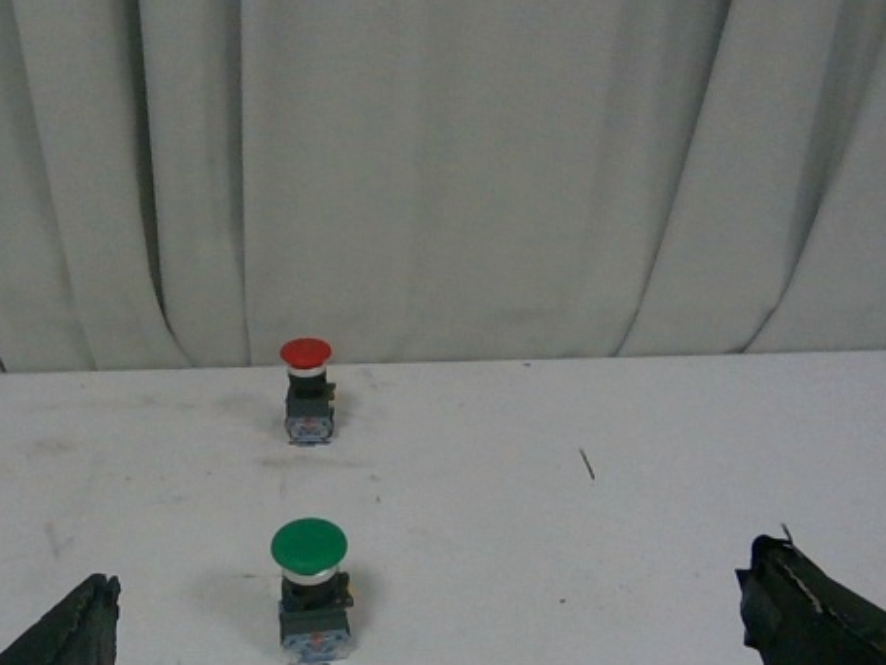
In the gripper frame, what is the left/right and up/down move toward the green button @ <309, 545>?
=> It's 2.3 centimetres left and 18.0 centimetres down in the gripper's frame.
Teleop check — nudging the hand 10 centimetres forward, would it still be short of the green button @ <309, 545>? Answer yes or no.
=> yes
